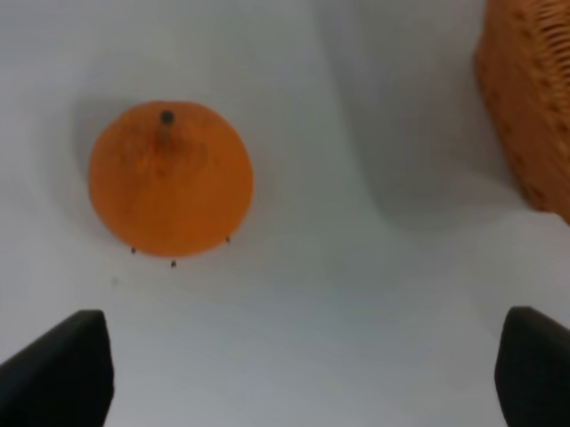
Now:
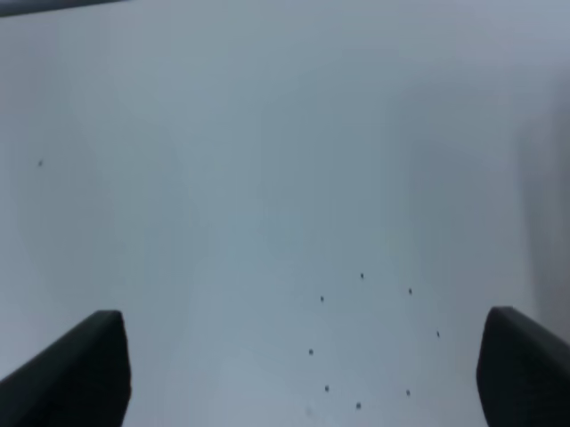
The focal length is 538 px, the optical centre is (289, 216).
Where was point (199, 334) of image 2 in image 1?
out of view
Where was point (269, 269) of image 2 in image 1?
[44, 121]
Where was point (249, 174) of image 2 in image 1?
[10, 22]
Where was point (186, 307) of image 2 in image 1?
out of view
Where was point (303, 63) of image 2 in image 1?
out of view
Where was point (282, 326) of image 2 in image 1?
[67, 180]
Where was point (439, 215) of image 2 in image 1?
[227, 41]
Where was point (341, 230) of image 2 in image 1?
[123, 69]
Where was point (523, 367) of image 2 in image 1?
on the gripper
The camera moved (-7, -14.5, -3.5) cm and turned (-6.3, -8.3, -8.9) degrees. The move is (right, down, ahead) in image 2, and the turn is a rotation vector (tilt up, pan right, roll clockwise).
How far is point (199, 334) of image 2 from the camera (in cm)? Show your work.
In image 1: out of view, so can't triangulate
Depth: about 36.2 cm
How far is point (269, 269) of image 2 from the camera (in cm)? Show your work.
In image 1: (44, 121)
Lens distortion: small
Without the rotation = (44, 121) rotated by (6.3, 8.3, 8.9) degrees = (148, 35)
Disparity in y = 35 - 269 = -234 px
Pixels from centre = 35 - 216 = -181 px
Depth = (focal length * move down - pixels from centre * move ahead) / disparity = (538 * (-14.5) - (-181) * (-3.5)) / (-234) = (-7801 - 633.5) / (-234) = -8434.5 / (-234) = 36.0 cm
